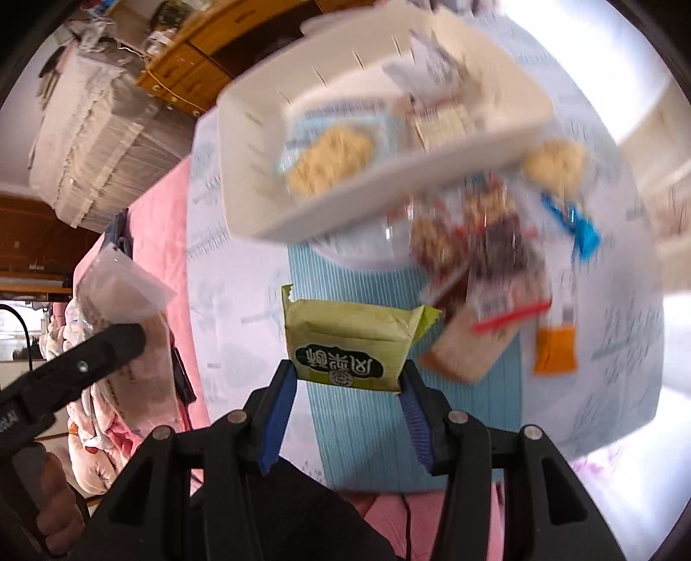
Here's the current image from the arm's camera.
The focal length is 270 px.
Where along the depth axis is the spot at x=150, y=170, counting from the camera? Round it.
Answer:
43 inches
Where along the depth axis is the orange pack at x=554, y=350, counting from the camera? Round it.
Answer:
7 inches
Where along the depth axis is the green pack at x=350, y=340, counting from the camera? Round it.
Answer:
4 inches
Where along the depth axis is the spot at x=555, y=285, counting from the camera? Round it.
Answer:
8 inches
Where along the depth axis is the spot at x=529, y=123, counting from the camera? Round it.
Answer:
5 inches
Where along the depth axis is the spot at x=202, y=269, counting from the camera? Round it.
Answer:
14 inches
